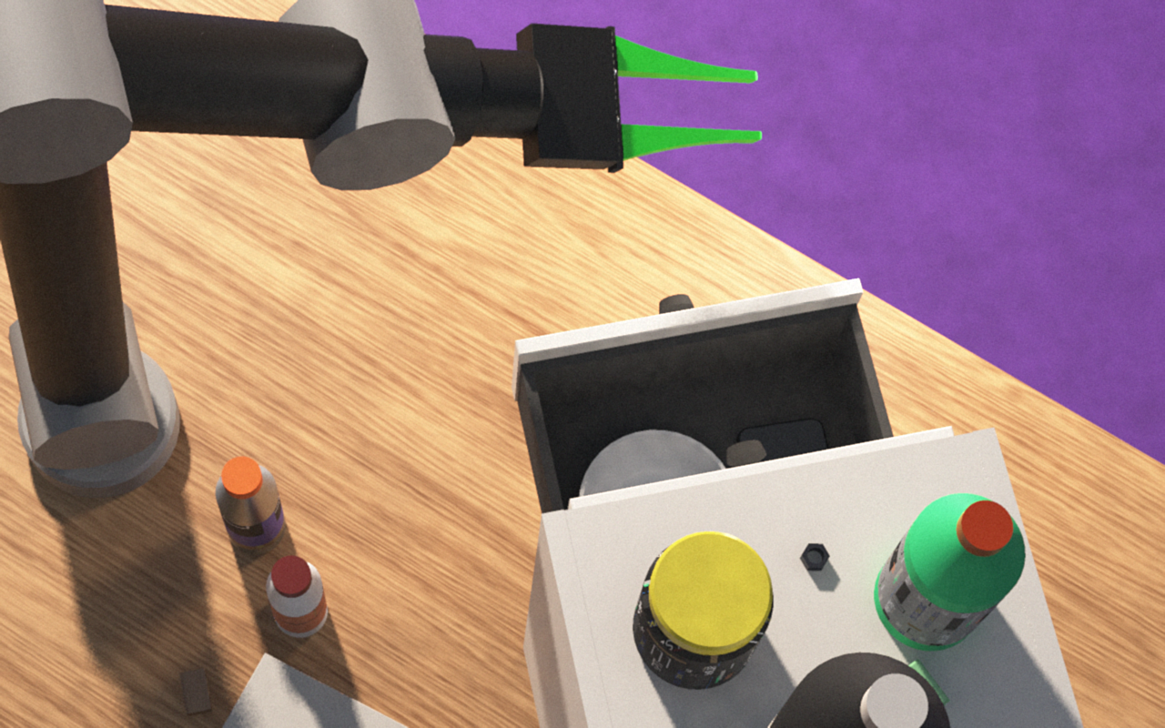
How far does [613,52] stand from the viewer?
150.5 cm

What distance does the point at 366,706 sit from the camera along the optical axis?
168.0 cm

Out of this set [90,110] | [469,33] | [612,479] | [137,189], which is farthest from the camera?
[469,33]

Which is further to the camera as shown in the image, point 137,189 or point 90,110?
point 137,189

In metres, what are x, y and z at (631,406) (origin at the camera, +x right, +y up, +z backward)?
(0.038, -0.033, -1.663)

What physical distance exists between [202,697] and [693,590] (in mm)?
572

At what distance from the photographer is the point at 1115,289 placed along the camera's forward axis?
8.722ft

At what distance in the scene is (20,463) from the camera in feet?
5.77

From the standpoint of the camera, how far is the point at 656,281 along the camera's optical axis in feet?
6.07

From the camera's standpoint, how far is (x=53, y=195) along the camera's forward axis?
130.3 centimetres

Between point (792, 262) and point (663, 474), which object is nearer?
point (663, 474)

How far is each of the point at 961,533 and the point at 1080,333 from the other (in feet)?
4.82

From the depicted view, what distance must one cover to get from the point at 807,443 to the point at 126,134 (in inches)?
25.12

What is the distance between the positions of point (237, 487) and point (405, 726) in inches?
9.16

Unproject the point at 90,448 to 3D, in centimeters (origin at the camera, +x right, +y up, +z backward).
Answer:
(-38.2, -6.5, -166.7)

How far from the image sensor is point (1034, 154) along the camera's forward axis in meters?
2.72

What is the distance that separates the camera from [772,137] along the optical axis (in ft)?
8.88

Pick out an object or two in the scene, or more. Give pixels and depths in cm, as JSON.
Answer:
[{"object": "bottle", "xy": [250, 506], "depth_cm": 164.4}]
